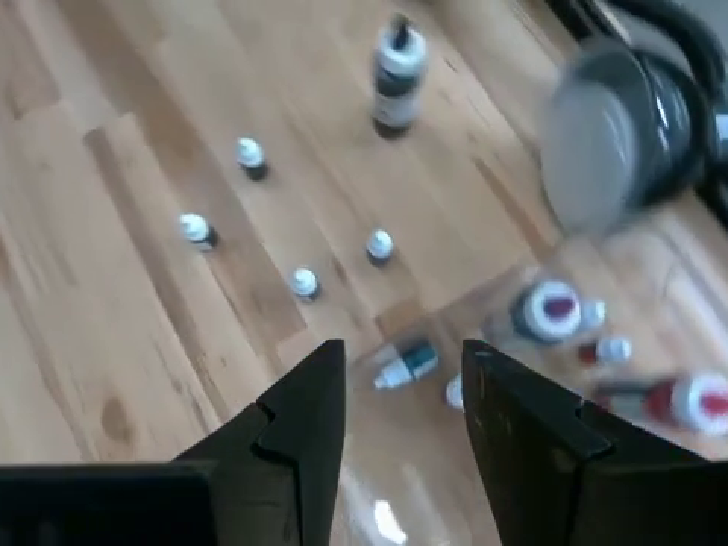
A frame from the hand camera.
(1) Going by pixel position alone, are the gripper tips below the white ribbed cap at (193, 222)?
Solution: Yes.
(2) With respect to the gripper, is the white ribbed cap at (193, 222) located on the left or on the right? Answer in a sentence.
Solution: The white ribbed cap at (193, 222) is positioned to the gripper's left.
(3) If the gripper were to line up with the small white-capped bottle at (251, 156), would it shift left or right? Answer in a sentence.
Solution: With respect to the fingers, the small white-capped bottle at (251, 156) is located on the left.
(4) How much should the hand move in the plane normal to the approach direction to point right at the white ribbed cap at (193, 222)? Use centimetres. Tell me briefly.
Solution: It's 12.8 centimetres to the left and 3.0 centimetres down.
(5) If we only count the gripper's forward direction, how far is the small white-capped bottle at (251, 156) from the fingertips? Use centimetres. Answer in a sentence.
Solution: The remaining forward travel before the fingers are even with the small white-capped bottle at (251, 156) is 26.8 centimetres.
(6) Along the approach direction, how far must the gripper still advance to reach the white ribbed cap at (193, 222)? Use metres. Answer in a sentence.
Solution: Along where the gripper points, the separation between its tips and the white ribbed cap at (193, 222) is 0.238 metres.
